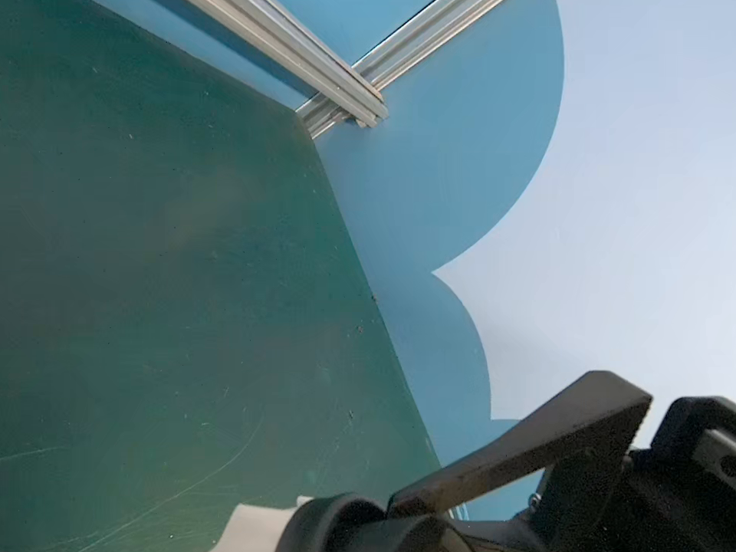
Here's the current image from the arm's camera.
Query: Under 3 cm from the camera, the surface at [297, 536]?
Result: No.
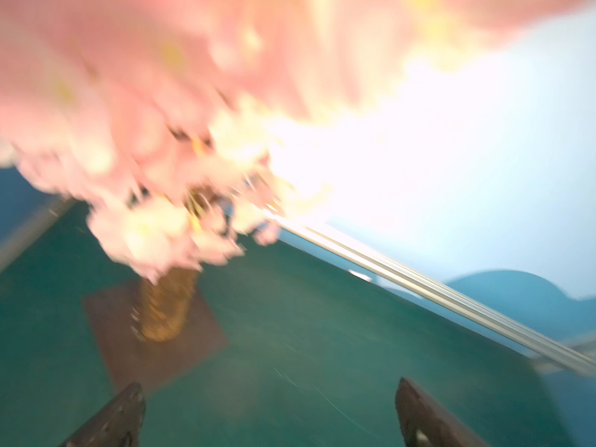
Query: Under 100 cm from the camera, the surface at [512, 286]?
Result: Yes.
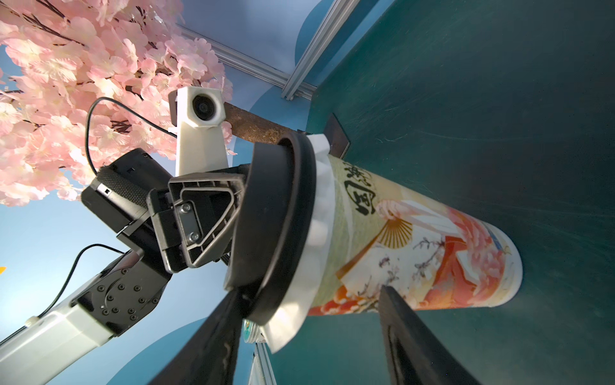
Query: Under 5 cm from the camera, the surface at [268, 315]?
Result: No.
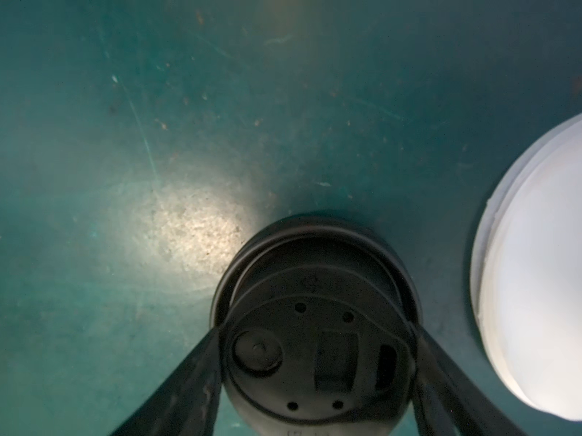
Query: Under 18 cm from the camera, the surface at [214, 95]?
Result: Yes.
